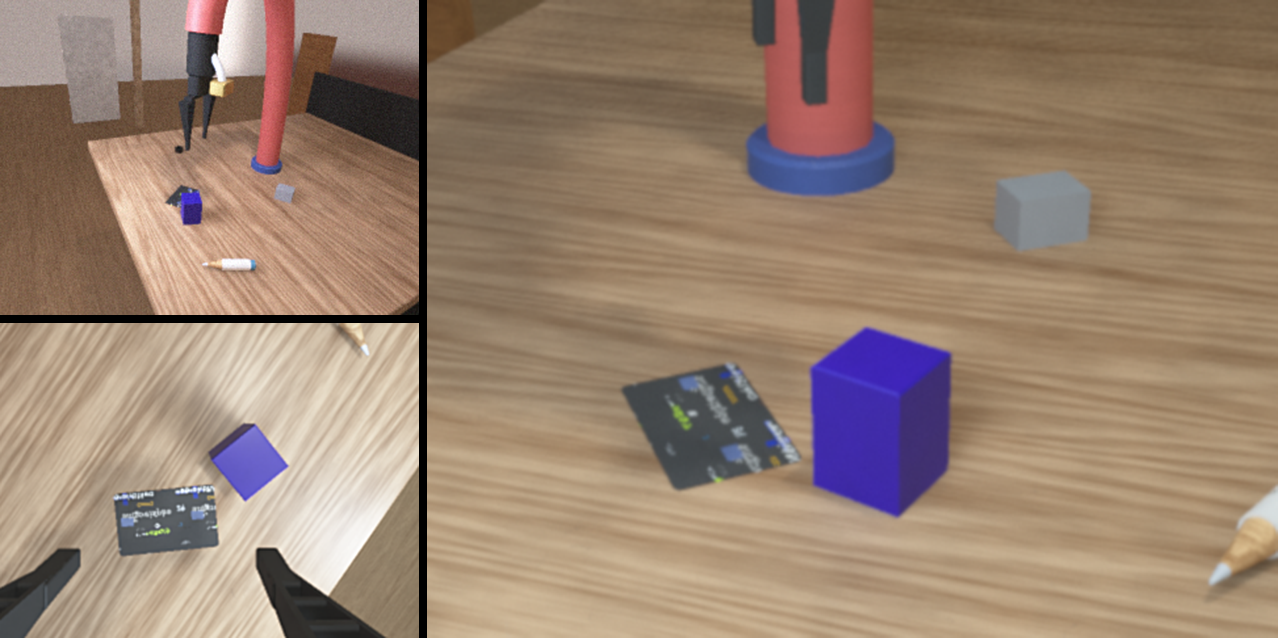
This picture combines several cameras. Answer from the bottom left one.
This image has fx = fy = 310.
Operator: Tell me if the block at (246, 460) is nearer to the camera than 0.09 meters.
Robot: no
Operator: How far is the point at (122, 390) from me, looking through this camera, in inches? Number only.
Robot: 10.1
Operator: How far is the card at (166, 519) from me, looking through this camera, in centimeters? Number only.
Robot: 27.9
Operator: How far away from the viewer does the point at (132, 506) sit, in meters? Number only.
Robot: 0.275
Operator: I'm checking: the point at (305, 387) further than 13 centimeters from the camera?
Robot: yes
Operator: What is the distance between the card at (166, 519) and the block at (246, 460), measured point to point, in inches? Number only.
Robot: 4.0
